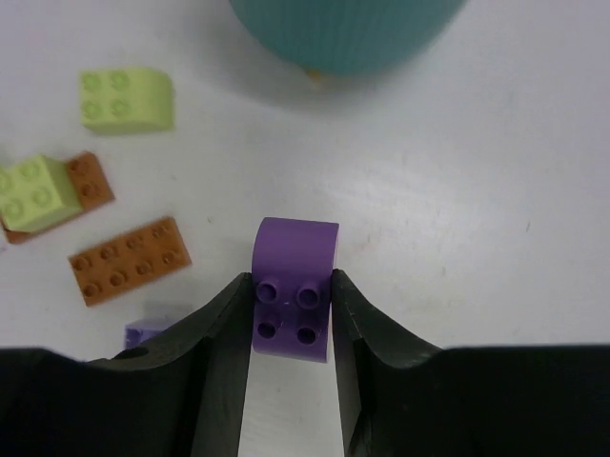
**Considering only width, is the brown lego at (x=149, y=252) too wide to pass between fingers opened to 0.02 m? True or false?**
True

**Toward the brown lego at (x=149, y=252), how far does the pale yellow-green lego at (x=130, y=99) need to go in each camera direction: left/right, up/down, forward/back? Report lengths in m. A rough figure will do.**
0.01 m right, 0.09 m down and 0.00 m forward

